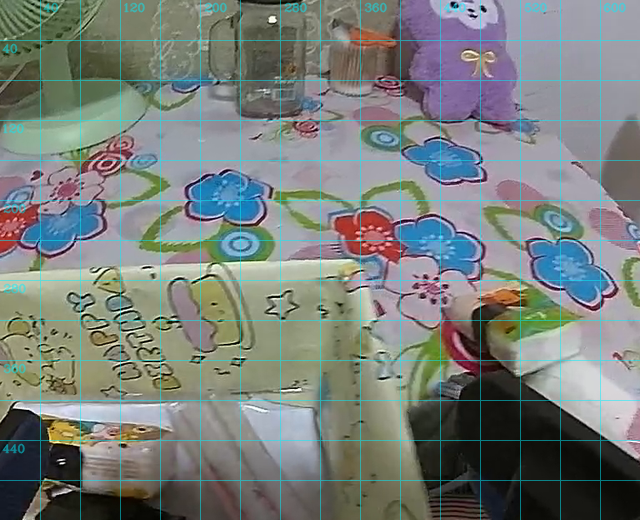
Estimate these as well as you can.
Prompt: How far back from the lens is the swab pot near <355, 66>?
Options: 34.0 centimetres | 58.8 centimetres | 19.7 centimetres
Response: 58.8 centimetres

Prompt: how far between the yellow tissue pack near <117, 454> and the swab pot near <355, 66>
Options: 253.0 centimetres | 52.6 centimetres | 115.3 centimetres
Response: 52.6 centimetres

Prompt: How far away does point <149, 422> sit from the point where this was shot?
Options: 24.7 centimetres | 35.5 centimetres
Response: 24.7 centimetres

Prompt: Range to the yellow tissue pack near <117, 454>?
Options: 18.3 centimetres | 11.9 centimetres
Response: 18.3 centimetres

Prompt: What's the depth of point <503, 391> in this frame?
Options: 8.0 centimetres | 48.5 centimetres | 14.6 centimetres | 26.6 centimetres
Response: 8.0 centimetres

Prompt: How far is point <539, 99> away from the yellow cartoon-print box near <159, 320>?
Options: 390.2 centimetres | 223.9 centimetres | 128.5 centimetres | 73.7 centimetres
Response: 73.7 centimetres

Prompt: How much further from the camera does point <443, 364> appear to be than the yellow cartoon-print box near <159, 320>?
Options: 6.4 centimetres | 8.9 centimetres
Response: 8.9 centimetres

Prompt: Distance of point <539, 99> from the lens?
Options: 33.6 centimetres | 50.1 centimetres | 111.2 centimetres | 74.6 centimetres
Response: 74.6 centimetres

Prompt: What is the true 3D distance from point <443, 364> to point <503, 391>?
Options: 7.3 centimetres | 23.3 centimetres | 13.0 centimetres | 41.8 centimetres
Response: 23.3 centimetres

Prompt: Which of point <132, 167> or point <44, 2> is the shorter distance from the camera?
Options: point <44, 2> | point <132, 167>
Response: point <44, 2>

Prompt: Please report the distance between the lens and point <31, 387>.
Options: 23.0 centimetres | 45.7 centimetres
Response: 23.0 centimetres

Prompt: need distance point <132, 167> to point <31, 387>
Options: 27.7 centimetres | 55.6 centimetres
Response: 27.7 centimetres

